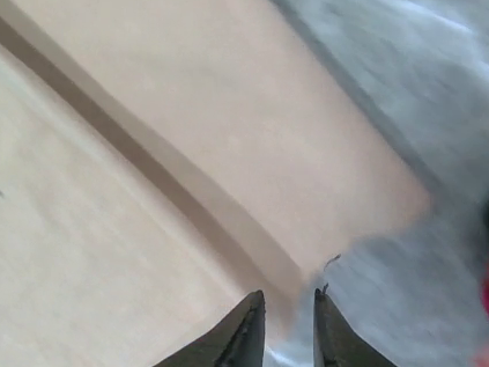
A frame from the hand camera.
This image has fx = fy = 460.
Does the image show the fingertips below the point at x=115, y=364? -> No.
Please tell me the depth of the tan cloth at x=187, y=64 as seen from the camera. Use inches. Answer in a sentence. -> Relative to the camera, the tan cloth at x=187, y=64 sits at a depth of 6.8 in.
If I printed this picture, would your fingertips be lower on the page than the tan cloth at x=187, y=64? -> Yes.
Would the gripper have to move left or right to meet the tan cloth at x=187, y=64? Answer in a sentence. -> In this image, the tan cloth at x=187, y=64 sits on the gripper's left.
